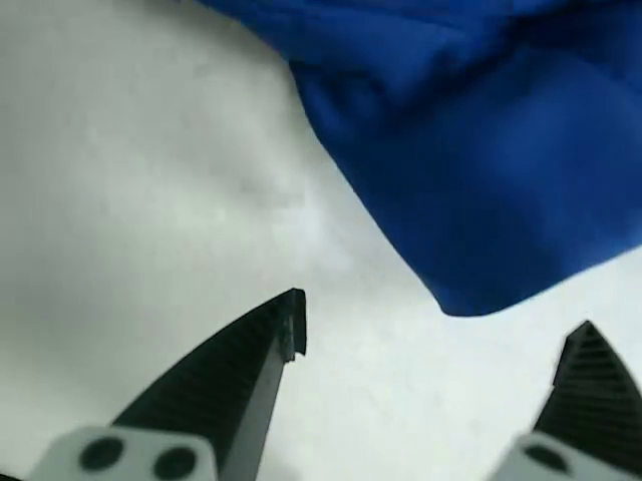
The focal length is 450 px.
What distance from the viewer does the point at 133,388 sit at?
0.182 metres

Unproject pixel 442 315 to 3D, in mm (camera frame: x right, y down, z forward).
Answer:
(39, 26, 157)

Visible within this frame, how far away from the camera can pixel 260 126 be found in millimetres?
131

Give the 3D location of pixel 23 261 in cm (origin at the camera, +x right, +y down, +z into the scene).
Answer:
(-10.6, 0.7, 15.6)

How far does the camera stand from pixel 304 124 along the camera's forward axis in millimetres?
129

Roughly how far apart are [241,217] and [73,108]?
5.7 centimetres

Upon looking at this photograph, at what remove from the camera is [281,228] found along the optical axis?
0.145 meters

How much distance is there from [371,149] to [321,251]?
0.137 feet

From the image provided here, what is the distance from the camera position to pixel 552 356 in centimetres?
16.3

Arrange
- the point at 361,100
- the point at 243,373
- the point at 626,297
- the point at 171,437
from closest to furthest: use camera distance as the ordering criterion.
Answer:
1. the point at 171,437
2. the point at 243,373
3. the point at 361,100
4. the point at 626,297

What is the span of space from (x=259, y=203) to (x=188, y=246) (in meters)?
0.029

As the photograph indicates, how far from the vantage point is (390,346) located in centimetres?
16.5

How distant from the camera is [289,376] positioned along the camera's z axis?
0.572ft

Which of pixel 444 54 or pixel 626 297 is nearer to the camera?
pixel 444 54

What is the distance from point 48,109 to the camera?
0.131 meters

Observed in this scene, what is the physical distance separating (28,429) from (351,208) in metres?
0.177

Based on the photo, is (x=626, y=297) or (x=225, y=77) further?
(x=626, y=297)

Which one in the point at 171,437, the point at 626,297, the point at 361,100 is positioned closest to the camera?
the point at 171,437

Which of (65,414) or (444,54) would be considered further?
(65,414)

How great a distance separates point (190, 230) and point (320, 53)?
71 millimetres

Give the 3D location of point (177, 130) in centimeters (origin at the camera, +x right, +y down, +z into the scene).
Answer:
(-4.5, -3.2, 13.2)

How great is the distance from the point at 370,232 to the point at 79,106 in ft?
0.306

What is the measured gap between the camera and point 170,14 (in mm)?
119
